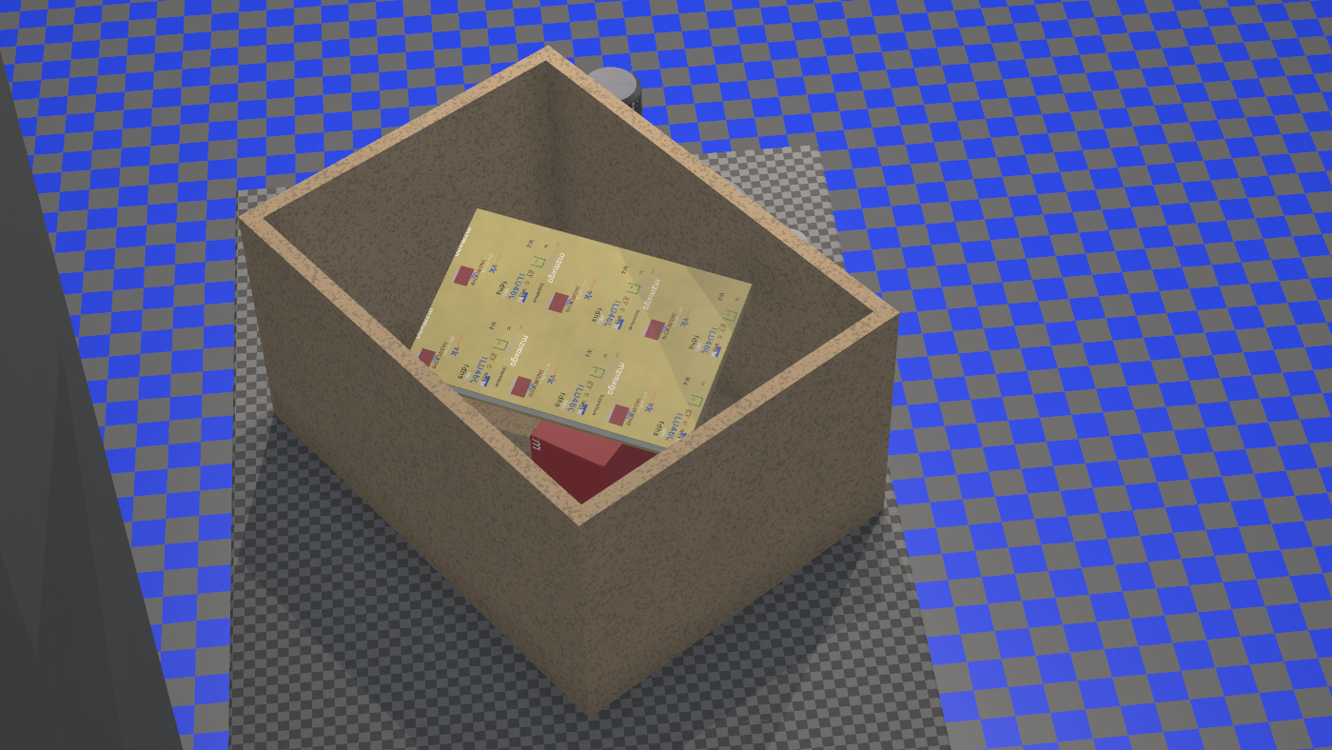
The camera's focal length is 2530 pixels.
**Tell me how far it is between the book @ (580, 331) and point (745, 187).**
0.39 meters

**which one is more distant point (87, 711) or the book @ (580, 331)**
Point (87, 711)

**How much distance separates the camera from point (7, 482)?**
1.99 meters

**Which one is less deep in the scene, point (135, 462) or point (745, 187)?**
Point (745, 187)

